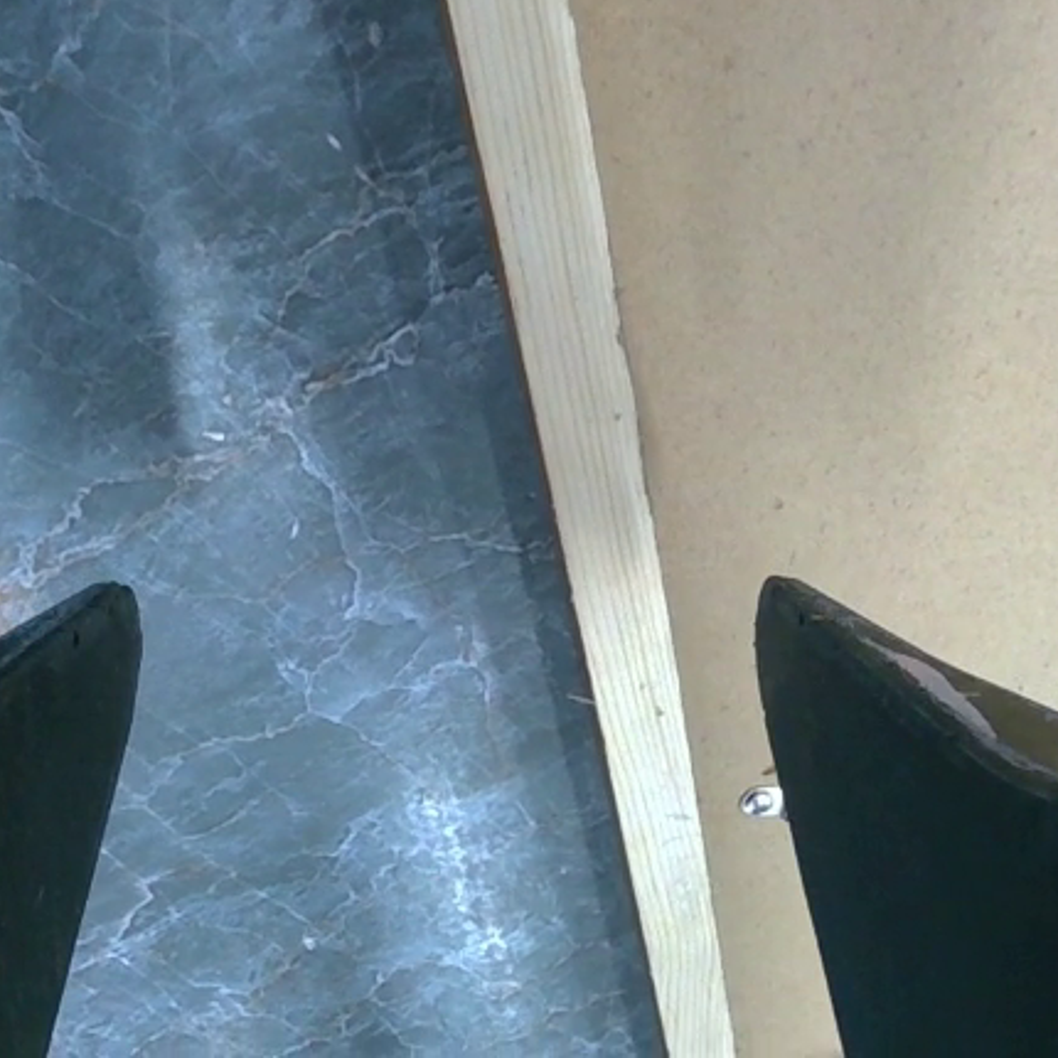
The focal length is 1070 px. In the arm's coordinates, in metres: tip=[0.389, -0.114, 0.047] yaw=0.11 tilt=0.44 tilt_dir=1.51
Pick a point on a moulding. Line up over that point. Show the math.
Moulding: at (581, 367)
Going straight down, the gripper lands at: (426, 488)
Gap right in the image: about 0.022 m
Gap up in the image: about 0.027 m
Image right, in the arm's axes = (cos(yaw), sin(yaw)) = (cos(0.11), sin(0.11)) = (0.994, 0.110)
Image up, in the arm's axes = (-sin(yaw), cos(yaw)) = (-0.110, 0.994)
Move = gap right * image right + gap up * image up = 0.022 * (0.994, 0.110) + 0.027 * (-0.110, 0.994) = (0.019, 0.029) m
Target = tip + move = (0.389, -0.114) + (0.019, 0.029) = (0.408, -0.085) m
Distance to move = sqrt(0.019^2 + 0.029^2) = 0.035 m
Lined up before moving (within 0.02 m)? 0.035 >= 0.02, so no
